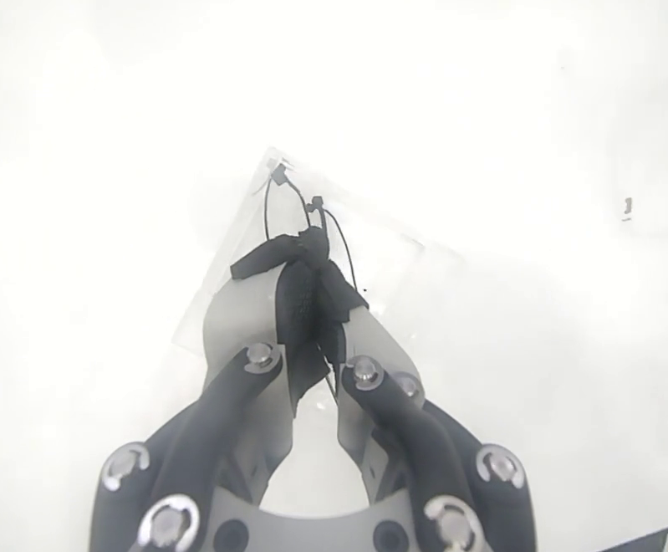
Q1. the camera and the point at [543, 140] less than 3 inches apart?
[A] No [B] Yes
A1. [A] No

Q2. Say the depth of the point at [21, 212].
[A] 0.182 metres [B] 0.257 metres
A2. [A] 0.182 metres

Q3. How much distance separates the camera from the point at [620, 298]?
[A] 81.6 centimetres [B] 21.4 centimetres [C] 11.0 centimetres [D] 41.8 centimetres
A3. [B] 21.4 centimetres

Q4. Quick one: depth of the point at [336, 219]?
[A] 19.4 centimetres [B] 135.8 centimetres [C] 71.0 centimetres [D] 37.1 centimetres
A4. [A] 19.4 centimetres

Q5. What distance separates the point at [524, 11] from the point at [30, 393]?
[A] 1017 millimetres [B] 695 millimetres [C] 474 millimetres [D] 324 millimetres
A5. [D] 324 millimetres

